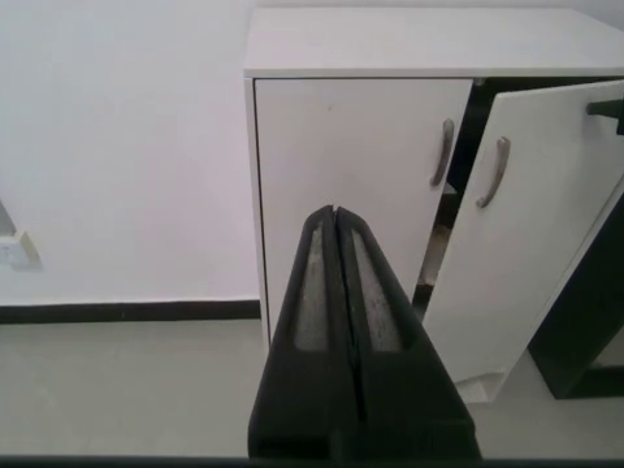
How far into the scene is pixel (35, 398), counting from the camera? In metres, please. It's roughly 0.843 metres from the lens.
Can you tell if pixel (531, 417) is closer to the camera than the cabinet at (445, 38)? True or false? False.
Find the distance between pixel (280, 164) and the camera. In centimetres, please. Close to 46.2 centimetres.
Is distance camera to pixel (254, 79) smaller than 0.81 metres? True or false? True.
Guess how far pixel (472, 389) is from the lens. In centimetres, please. Somewhere near 88.0 centimetres.
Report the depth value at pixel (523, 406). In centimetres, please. Roughly 88.6 centimetres.
